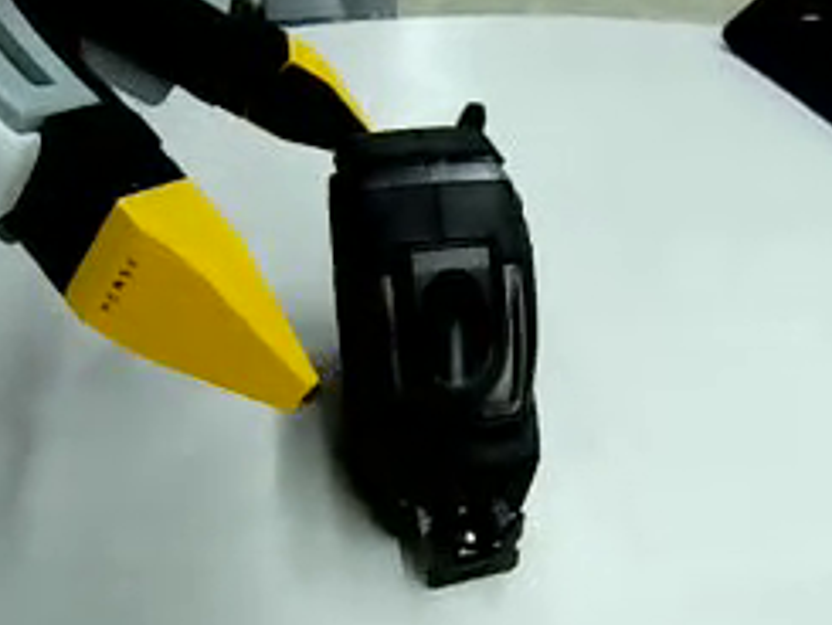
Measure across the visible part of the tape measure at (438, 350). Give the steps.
Actual span ≈ 11.4 cm
Edges: (425, 130), (453, 581)
Span in the image = √((453 - 425)² + (581 - 130)²) = 452 px
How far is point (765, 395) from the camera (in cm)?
23.5
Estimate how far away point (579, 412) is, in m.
0.226
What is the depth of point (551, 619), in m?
0.173
